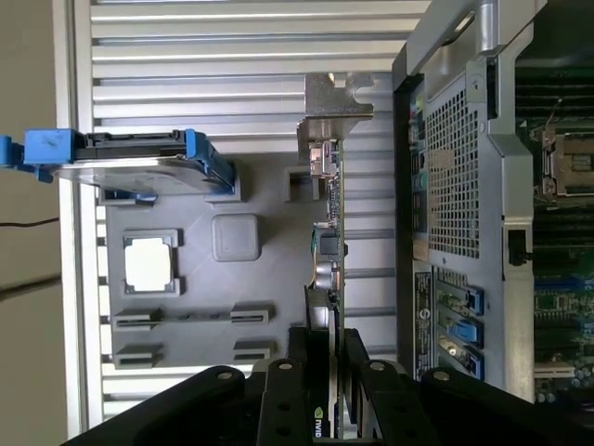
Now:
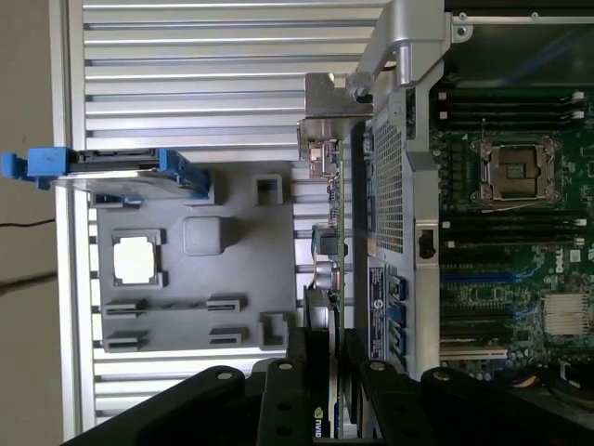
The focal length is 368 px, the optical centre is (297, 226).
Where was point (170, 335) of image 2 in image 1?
[188, 349]
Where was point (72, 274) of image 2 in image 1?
[78, 280]
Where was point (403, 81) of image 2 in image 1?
[485, 47]
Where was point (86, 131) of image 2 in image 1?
[94, 119]
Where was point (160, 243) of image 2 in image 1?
[177, 246]
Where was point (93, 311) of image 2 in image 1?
[101, 322]
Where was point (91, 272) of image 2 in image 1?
[99, 278]
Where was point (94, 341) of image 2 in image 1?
[102, 355]
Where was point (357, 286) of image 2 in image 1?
[400, 294]
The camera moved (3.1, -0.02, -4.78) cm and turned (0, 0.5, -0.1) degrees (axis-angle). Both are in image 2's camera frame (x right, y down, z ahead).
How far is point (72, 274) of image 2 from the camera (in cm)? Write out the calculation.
In image 1: (78, 280)
Lens distortion: small
Corrected for the turn = (78, 280) rotated by (0, -0.5, 0.1) degrees = (74, 280)
Disparity in y = 280 - 274 = 6 px, too small to triangulate
Depth by eye ≈ 41.2 cm
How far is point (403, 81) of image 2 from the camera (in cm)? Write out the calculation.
In image 1: (485, 47)
Lens distortion: small
Corrected for the turn = (485, 47) rotated by (0, -0.5, 0.1) degrees = (481, 48)
Disparity in x = 481 - 403 = 78 px
Pixels from centre = 481 - 297 = 184 px
Depth = (focal length * move right - pixels from centre * move ahead) / disparity = (368 * 3.1 - 184 * (-4.78)) / 78 = (1140.8 - (-879.52)) / 78 = 2020.32 / 78 = 25.9 cm
